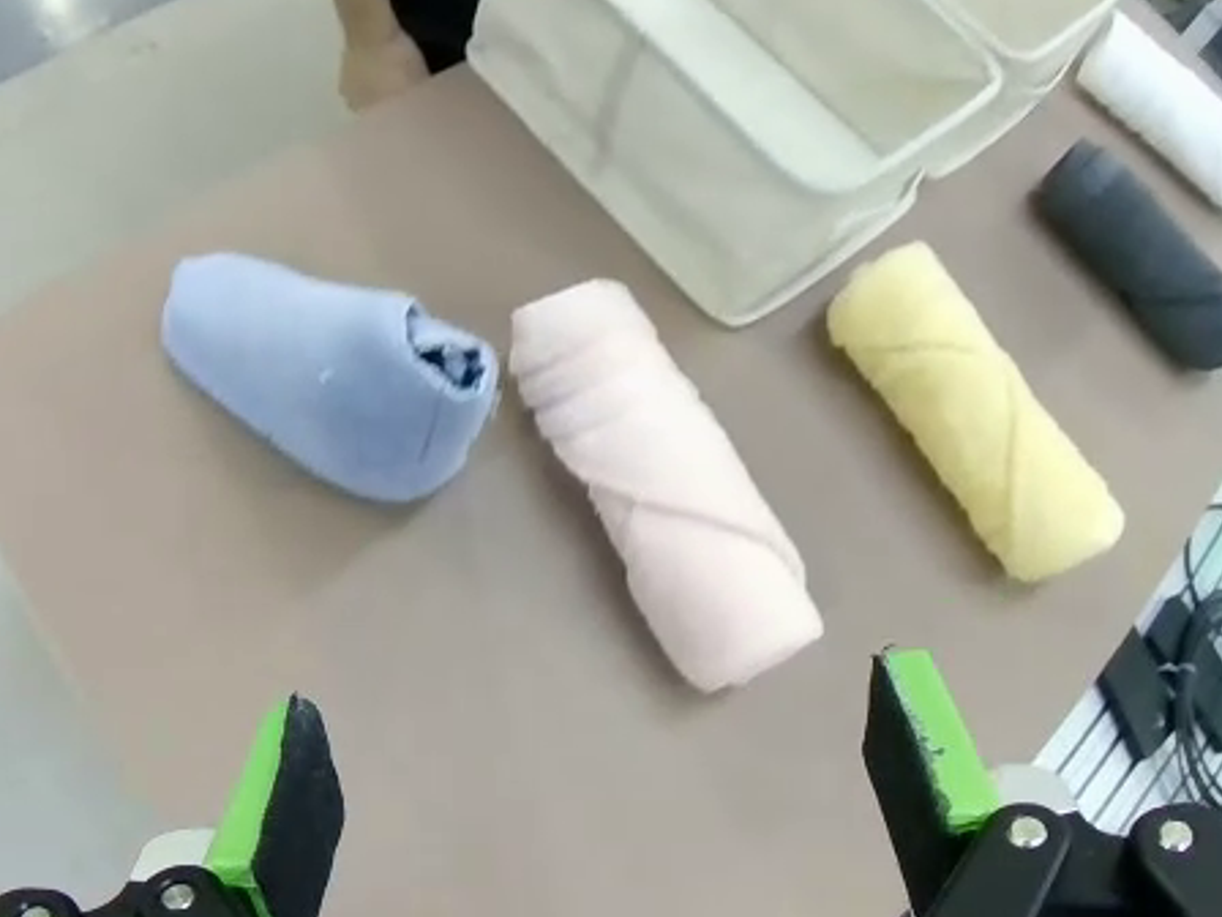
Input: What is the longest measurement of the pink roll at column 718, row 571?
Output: 21.6 cm
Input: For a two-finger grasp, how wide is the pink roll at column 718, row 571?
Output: 7.5 cm
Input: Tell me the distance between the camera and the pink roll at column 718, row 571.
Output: 46.2 cm
